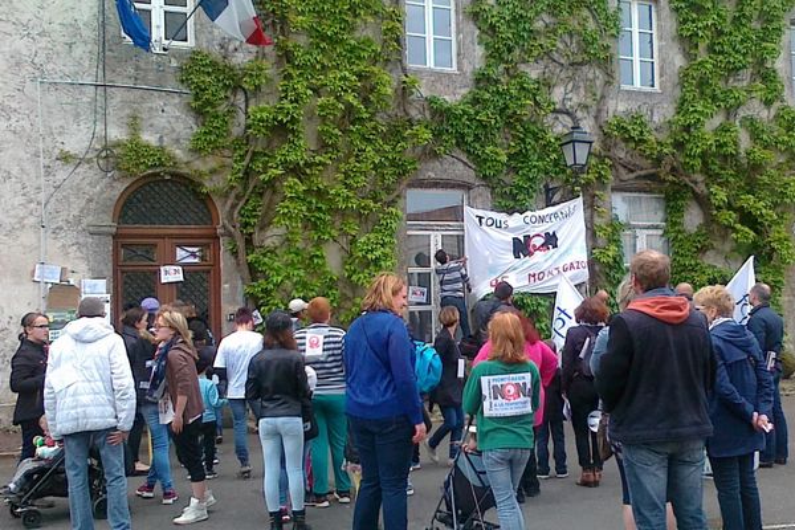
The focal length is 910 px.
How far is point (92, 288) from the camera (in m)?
12.227
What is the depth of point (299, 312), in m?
9.836
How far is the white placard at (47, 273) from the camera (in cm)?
1196.9
